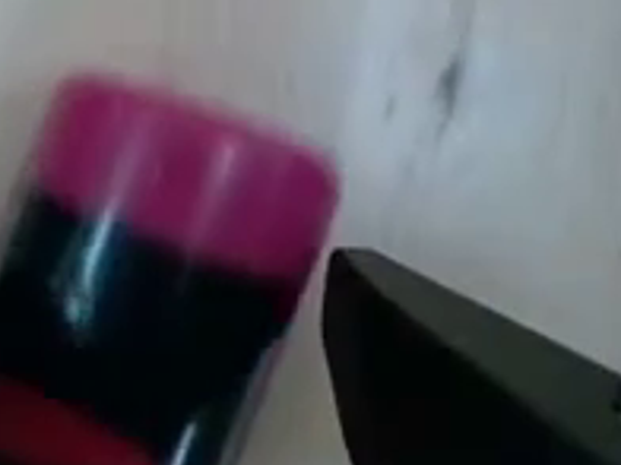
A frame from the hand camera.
How far back from the lens is the spot at (226, 241)? Use a full sentence.
Answer:
From the viewpoint of this photo, the spot at (226, 241) is 11.0 cm away.
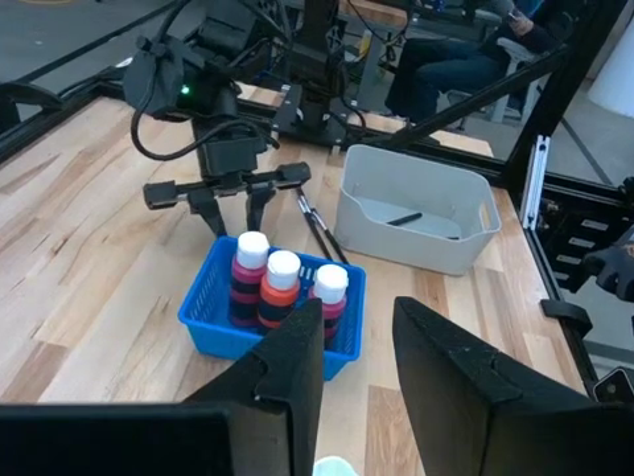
How far back from the lens is the spot at (135, 217)? Use a full sentence.
Answer:
From the viewpoint of this photo, the spot at (135, 217) is 51.9 cm away.
